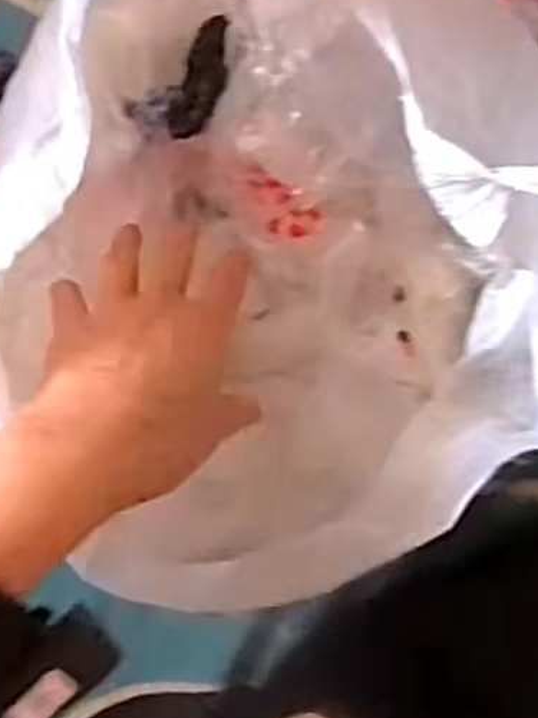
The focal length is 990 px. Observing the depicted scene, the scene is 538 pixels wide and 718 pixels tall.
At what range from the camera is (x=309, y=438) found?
0.529m

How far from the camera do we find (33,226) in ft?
1.310

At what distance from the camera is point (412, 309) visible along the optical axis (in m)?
0.543

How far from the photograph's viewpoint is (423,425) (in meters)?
0.508

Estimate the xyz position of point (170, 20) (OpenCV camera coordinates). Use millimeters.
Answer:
(-52, -177, 506)

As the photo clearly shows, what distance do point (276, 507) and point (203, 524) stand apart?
1.66 inches

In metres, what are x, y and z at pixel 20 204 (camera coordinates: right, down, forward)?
(-0.102, -0.064, 0.403)

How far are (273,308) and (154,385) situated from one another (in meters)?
0.167

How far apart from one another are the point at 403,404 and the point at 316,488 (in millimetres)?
64

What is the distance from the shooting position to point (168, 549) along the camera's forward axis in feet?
1.570

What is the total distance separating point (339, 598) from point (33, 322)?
0.241m

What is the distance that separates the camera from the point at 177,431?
42.5cm

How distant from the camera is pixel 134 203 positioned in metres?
0.538

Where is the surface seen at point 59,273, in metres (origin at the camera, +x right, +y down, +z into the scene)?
(-0.112, -0.046, 0.526)

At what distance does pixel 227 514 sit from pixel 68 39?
0.790ft

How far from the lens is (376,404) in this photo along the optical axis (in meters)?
0.525

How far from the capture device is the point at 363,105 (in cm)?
45.9
